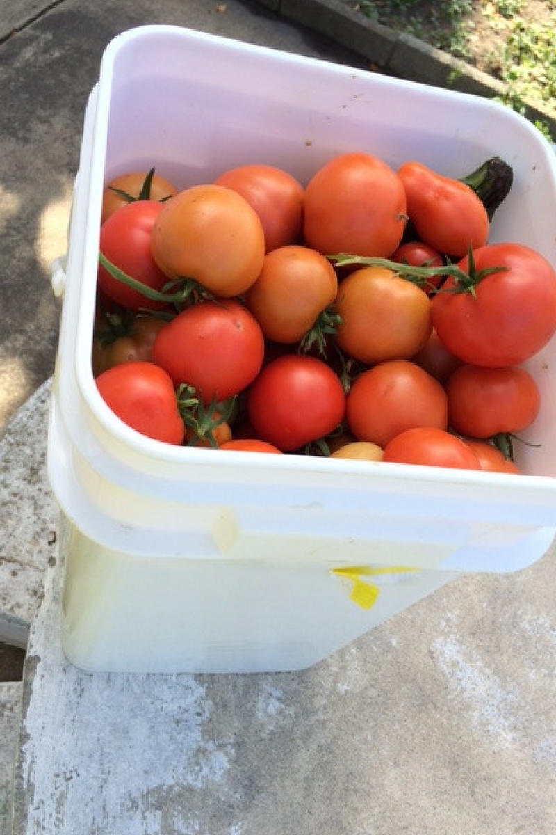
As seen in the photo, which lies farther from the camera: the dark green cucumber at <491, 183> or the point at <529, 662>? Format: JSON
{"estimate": "point at <529, 662>"}
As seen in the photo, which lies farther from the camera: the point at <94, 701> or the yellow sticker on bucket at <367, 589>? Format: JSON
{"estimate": "point at <94, 701>"}
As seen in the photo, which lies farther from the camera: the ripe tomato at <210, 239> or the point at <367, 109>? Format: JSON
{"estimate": "point at <367, 109>"}
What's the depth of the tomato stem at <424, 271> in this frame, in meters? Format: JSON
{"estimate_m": 0.795}
